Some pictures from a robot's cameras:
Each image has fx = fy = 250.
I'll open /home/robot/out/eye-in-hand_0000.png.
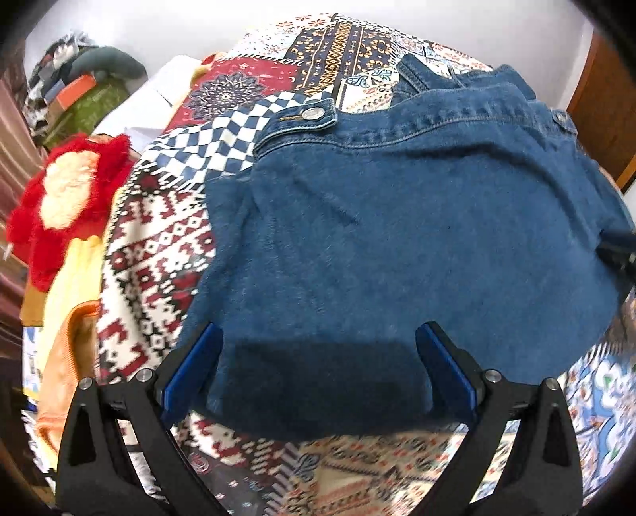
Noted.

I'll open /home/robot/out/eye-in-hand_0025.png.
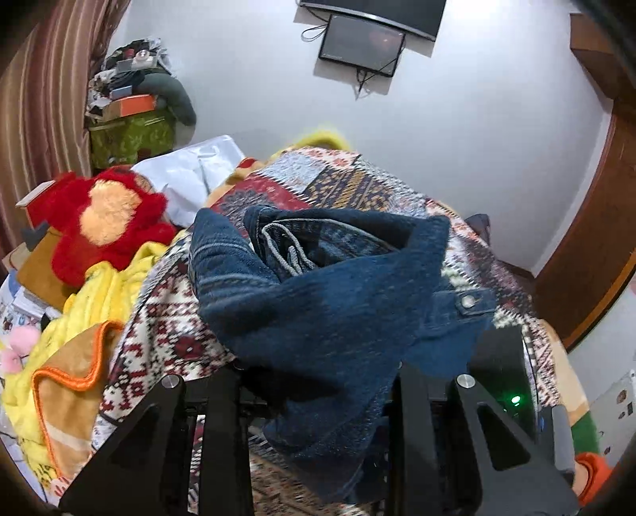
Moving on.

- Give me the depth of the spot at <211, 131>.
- 51.7 inches.
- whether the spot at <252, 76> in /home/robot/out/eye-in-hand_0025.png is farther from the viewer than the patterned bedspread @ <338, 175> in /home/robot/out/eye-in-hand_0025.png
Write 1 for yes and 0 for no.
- 1
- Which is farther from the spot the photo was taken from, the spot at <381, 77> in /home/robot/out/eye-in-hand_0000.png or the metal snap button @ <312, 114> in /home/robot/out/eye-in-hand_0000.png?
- The spot at <381, 77> in /home/robot/out/eye-in-hand_0000.png.
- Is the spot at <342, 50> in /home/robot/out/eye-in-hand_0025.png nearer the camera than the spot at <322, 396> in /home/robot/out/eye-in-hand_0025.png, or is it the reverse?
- The spot at <322, 396> in /home/robot/out/eye-in-hand_0025.png.
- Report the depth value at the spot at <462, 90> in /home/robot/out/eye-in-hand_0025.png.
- 39.0 inches.
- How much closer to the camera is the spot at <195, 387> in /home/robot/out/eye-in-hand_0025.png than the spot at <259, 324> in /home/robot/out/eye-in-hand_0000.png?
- 2.3 inches.
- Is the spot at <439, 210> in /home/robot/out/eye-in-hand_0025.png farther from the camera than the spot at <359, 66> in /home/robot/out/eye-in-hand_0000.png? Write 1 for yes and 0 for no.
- 1
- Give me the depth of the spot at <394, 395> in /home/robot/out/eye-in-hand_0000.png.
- 4.3 inches.
